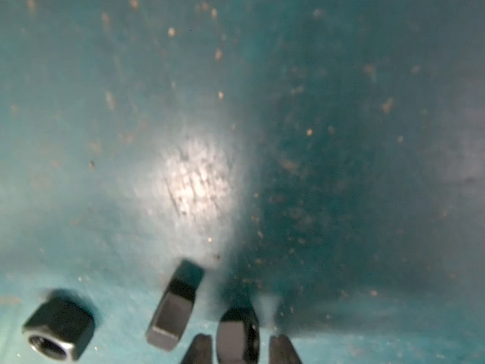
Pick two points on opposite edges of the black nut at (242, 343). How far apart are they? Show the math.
True size ≈ 1.5 cm
Edges: (215, 343), (260, 343)
Size in the image = 260 − 215 = 45 px
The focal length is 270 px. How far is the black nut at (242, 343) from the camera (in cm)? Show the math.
Depth = focal length × true size / size in the image = 270 × 1.5 / 45 = 9.0 cm
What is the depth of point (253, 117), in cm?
6.1
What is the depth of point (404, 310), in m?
0.08
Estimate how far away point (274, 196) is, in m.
0.07
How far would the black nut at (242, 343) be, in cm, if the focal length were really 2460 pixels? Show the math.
Depth = focal length × true size / size in the image = 2460 × 1.5 / 45 = 82.0 cm
